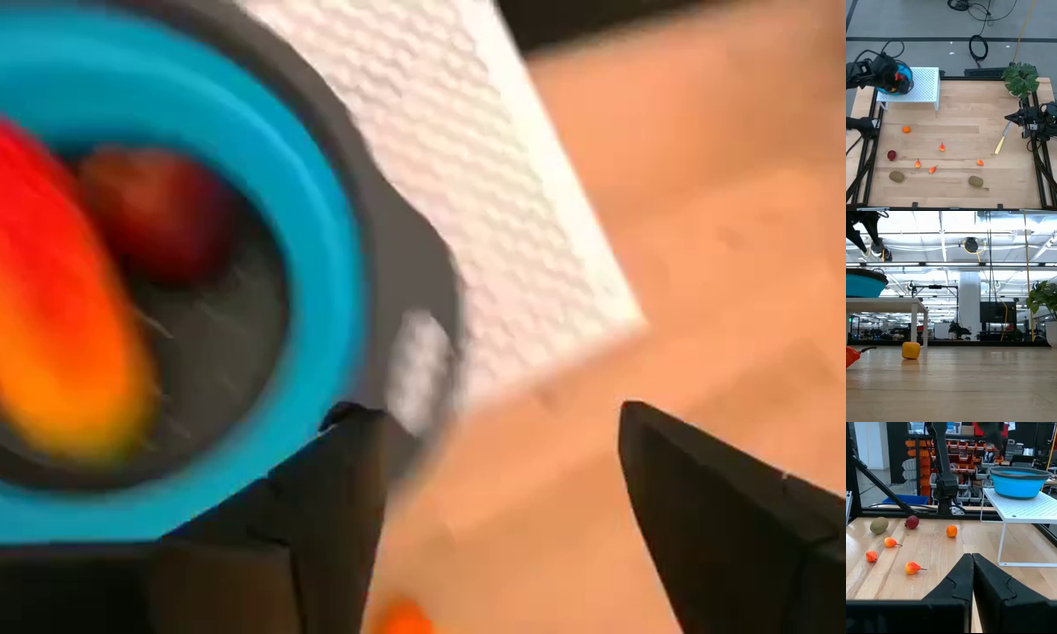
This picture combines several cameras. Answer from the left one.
- fingertips → the red-orange oval fruit located at (24, 280): 16.0 cm.
- the dark red ball located at (162, 210) lateral side vs the fingertips: Left.
- finger alignment to the blue bowl located at (321, 230): 5.5 cm to the left; 1.8 cm up.
- the dark red ball located at (162, 210) ahead of fingertips along the approach axis: 11.2 cm.
- wrist image vertical delta from the gripper axis to the dark red ball located at (162, 210): 2.3 cm up.
- the blue bowl located at (321, 230) along-axis offset from the jaw tips: 10.3 cm.
